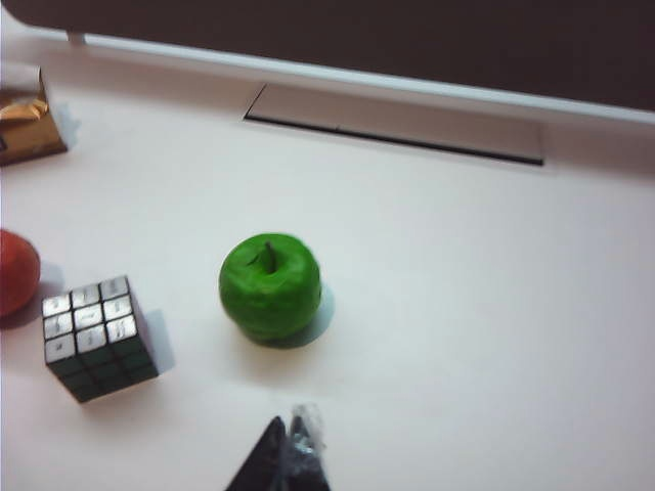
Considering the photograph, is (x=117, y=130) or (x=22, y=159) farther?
(x=117, y=130)

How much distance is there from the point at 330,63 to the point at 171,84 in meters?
0.221

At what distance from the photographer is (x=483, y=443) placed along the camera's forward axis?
32.5 cm

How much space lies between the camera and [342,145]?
561mm

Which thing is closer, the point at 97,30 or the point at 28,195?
the point at 28,195

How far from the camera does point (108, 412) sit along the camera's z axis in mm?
330

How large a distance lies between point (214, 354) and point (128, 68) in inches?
19.67

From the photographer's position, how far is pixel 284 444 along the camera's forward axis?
0.297ft

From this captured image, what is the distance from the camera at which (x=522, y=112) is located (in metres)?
0.626

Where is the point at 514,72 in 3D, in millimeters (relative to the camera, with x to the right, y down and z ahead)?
(231, -220, 598)

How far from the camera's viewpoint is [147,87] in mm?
637

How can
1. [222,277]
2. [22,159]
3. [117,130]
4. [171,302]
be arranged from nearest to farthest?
[222,277], [171,302], [22,159], [117,130]

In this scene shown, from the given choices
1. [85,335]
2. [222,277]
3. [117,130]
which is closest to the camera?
[85,335]

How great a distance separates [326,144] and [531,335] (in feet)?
1.028

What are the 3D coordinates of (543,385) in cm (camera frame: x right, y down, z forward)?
(16.1, 10.8, 35.7)

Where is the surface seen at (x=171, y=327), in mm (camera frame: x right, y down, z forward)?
(-132, 68, 380)

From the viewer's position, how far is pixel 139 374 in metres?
0.339

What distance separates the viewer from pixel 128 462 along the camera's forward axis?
1.010 feet

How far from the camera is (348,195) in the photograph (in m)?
0.499

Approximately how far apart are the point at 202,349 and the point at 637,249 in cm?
42.0

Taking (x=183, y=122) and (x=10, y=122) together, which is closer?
(x=10, y=122)

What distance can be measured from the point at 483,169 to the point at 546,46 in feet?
0.580

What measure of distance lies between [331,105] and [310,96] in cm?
3.6
